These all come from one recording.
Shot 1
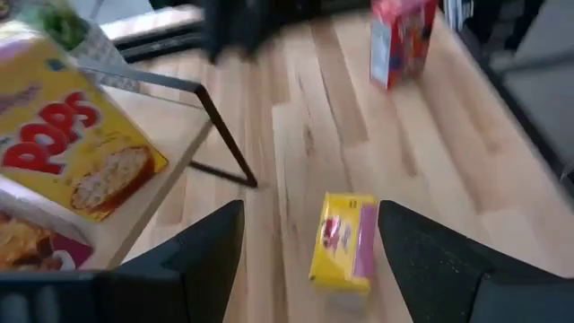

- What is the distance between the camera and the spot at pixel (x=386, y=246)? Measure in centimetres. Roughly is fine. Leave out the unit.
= 10
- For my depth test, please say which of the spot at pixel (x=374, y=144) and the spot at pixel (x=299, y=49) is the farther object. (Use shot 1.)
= spot at pixel (x=299, y=49)
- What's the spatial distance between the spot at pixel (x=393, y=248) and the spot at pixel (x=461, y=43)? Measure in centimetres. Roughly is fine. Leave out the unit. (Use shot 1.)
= 50
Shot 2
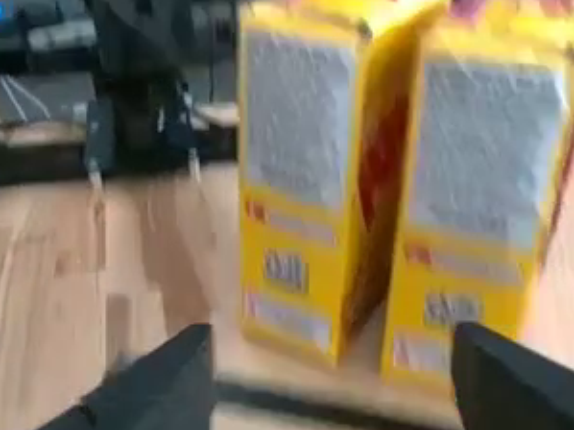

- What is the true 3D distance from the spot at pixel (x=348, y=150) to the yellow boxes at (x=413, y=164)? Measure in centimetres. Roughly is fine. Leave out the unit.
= 2
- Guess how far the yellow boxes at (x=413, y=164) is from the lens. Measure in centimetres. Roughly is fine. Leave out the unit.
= 18
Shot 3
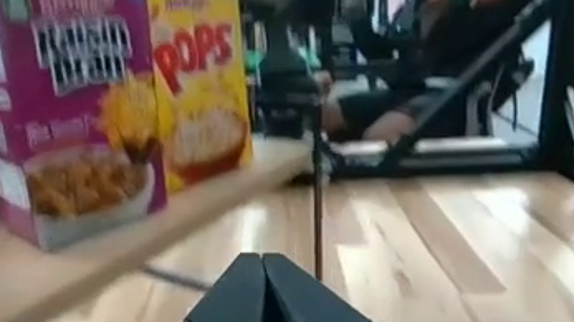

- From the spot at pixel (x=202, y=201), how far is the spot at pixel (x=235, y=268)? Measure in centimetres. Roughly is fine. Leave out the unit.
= 20
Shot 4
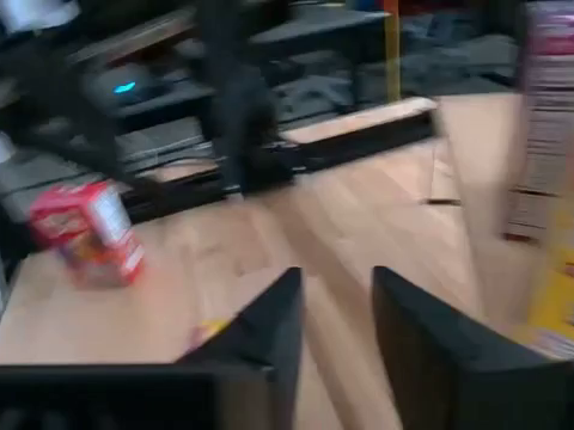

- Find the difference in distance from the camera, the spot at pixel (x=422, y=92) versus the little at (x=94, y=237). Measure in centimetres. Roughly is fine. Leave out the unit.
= 271
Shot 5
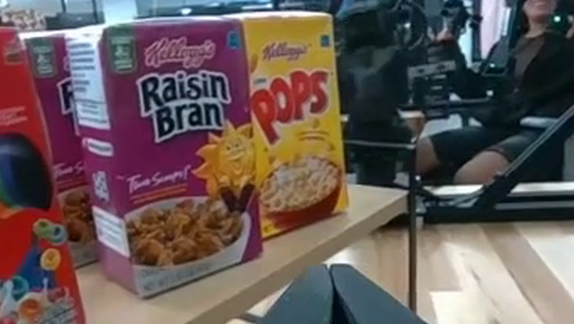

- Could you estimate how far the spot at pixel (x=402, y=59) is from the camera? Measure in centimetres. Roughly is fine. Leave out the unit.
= 56
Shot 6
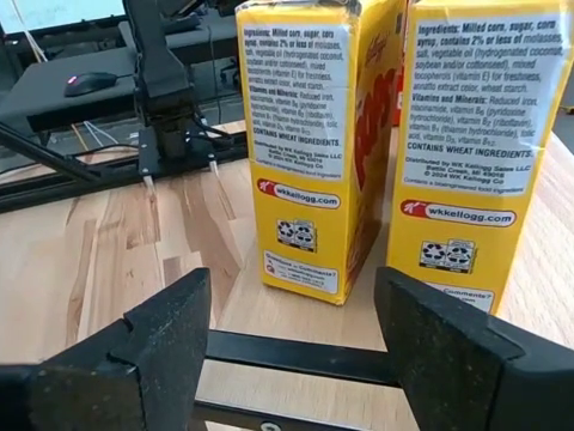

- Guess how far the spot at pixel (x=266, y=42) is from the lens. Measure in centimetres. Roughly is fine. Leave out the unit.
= 13
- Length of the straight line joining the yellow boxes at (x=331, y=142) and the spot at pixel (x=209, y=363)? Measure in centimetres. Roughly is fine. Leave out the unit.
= 10
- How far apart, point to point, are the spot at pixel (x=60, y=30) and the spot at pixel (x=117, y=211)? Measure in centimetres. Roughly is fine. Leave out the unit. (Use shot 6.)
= 283
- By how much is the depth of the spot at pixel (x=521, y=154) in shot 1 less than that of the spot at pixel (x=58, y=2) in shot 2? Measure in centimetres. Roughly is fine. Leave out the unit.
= 73
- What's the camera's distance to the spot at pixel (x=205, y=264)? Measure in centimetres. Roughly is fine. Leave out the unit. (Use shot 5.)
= 26
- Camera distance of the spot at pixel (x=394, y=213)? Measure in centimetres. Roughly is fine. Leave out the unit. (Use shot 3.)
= 65
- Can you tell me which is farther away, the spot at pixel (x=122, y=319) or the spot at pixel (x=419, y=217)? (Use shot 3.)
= spot at pixel (x=419, y=217)
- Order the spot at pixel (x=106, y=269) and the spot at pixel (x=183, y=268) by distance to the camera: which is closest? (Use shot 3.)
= spot at pixel (x=106, y=269)
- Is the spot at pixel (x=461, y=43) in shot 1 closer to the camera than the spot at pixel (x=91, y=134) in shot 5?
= no
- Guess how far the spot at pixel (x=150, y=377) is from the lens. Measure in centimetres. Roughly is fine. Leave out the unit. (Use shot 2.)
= 8
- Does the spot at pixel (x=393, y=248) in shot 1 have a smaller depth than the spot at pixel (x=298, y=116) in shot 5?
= yes
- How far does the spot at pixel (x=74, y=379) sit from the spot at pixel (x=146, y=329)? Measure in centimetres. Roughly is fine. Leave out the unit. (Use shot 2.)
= 7
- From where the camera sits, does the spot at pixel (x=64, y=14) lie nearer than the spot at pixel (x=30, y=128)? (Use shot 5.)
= no
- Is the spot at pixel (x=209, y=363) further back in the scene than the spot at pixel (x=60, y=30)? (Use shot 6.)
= no
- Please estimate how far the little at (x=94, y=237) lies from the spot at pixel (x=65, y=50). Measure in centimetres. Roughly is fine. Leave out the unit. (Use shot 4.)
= 28
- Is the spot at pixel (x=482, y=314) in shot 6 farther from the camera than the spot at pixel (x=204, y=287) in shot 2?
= no
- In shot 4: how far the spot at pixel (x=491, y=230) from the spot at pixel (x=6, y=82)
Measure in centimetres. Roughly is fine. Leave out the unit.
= 29
